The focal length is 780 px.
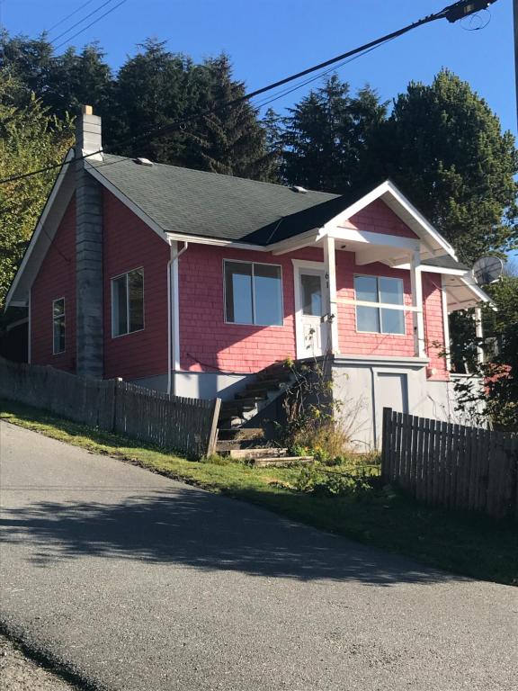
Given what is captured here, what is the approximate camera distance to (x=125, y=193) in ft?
61.5

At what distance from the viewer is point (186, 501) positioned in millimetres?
10500

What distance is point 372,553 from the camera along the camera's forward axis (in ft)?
28.0

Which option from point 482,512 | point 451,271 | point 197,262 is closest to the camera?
point 482,512

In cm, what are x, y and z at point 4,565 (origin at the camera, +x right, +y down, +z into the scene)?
(-233, 202, 720)

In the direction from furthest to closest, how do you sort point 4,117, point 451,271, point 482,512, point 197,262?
1. point 4,117
2. point 451,271
3. point 197,262
4. point 482,512

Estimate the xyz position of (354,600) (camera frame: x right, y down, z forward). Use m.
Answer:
(0.81, 2.15, 6.59)

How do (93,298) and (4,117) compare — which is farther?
(4,117)

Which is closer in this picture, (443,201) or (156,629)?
(156,629)

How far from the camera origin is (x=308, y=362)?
17.1 m

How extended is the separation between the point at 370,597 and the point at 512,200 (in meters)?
35.9

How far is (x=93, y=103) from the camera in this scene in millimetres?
49312

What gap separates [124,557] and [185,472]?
4.71m

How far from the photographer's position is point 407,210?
18.4 metres

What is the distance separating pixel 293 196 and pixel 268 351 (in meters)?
6.35

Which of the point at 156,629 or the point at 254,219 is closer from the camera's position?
the point at 156,629

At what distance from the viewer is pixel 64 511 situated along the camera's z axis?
9.59m

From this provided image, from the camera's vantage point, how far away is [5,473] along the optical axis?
11930 millimetres

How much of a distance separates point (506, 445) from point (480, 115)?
33.0 m

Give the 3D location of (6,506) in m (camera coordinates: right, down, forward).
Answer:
(-3.15, 2.01, 9.79)

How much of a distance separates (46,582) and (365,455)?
9.59 meters

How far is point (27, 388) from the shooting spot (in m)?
21.3

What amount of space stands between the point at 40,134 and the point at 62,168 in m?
16.1
